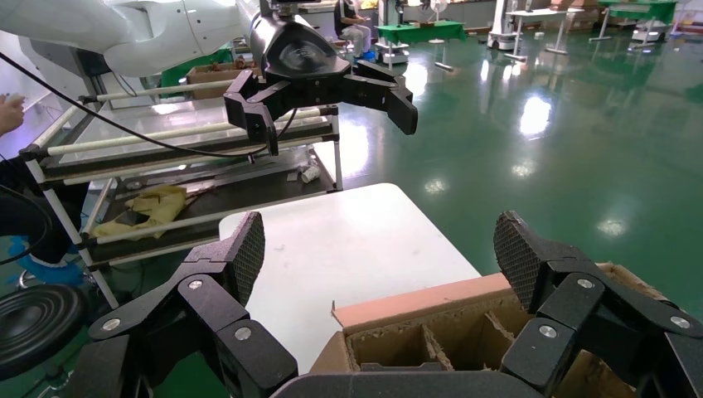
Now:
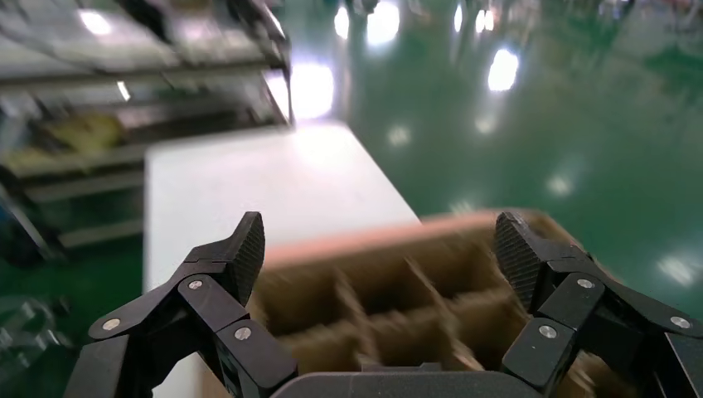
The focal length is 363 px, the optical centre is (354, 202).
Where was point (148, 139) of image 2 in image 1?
[212, 207]
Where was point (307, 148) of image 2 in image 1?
[363, 207]
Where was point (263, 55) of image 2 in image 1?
[315, 124]
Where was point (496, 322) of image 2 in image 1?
[587, 373]
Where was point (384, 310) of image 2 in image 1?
[469, 363]
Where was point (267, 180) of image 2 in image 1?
[330, 239]
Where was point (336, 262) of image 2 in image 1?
[428, 317]
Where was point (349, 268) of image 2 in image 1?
[439, 322]
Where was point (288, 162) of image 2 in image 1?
[347, 222]
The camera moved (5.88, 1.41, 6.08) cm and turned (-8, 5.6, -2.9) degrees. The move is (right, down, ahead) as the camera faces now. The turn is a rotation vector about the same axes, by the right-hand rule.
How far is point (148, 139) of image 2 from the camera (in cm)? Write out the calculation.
In image 1: (212, 207)
Lens distortion: small
Corrected for the turn = (212, 207) rotated by (8, -5.6, 2.9) degrees = (169, 147)
Parallax in x = 169 - 148 = 21 px
Pixels from centre = 169 - 354 = -185 px
Depth = (focal length × move right - pixels from centre × move ahead) / parallax = (363 × 5.88 - (-185) × 6.08) / 21 = (2134.44 - (-1124.8)) / 21 = 3259.24 / 21 = 155.2 cm
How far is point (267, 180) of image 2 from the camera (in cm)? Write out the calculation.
In image 1: (330, 239)
Lens distortion: small
Corrected for the turn = (330, 239) rotated by (8, -5.6, 2.9) degrees = (294, 186)
Parallax in x = 294 - 267 = 27 px
Pixels from centre = 294 - 354 = -60 px
Depth = (focal length × move right - pixels from centre × move ahead) / parallax = (363 × 5.88 - (-60) × 6.08) / 27 = (2134.44 - (-364.8)) / 27 = 2499.24 / 27 = 92.6 cm
